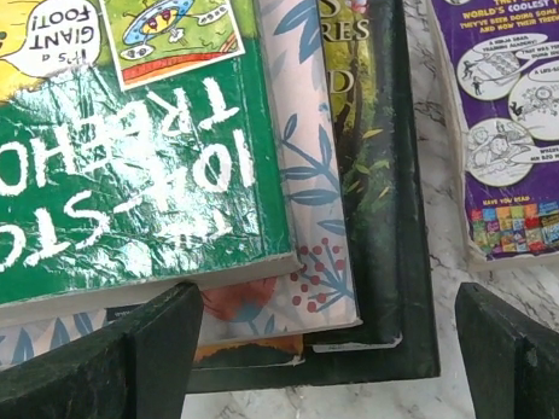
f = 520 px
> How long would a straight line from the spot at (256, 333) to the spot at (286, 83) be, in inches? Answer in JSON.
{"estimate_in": 3.3}
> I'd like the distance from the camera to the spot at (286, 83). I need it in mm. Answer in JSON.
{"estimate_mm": 180}
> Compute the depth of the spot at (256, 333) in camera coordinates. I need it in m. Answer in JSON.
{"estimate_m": 0.161}
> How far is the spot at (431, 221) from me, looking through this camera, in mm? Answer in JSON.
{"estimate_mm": 325}
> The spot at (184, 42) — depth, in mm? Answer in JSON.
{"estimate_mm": 152}
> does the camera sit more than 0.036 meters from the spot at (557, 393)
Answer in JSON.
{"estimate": true}
